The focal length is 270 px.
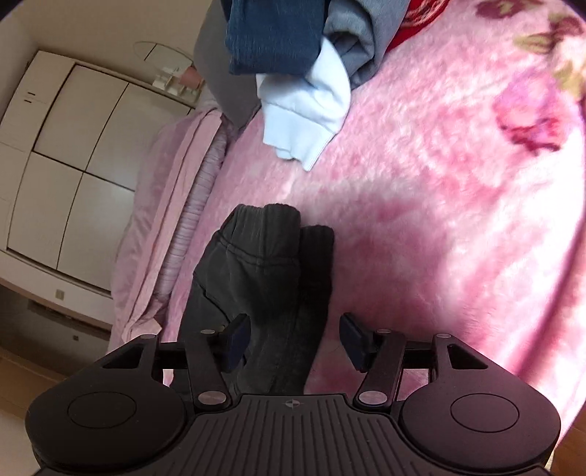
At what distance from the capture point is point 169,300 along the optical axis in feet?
2.706

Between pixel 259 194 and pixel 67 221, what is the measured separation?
2193 mm

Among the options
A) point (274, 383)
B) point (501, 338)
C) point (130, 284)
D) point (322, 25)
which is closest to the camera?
point (501, 338)

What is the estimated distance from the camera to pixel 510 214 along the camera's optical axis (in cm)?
10.0

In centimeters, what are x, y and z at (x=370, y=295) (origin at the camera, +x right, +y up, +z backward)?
(4.7, -2.5, -16.3)

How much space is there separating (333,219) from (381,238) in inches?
2.44

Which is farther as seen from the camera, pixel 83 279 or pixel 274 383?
pixel 83 279

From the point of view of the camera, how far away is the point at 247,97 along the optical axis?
64.3cm

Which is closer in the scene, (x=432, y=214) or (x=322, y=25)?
(x=432, y=214)

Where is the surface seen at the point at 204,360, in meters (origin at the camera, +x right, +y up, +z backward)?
(-0.027, -0.032, -0.076)

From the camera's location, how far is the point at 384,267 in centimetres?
16.0

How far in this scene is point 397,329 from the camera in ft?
0.451

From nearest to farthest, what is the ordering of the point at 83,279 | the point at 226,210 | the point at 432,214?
the point at 432,214
the point at 226,210
the point at 83,279

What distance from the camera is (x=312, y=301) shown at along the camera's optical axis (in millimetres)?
182

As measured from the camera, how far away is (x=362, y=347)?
9.7 centimetres

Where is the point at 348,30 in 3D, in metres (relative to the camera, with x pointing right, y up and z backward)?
(0.052, 0.207, -0.187)

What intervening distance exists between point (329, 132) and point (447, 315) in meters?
0.227

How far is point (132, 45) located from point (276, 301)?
2.021 m

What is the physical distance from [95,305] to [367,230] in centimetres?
247.0

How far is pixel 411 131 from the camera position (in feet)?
0.565

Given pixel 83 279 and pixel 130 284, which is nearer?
pixel 130 284

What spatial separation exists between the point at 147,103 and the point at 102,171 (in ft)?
2.191

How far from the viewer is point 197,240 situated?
0.729 meters
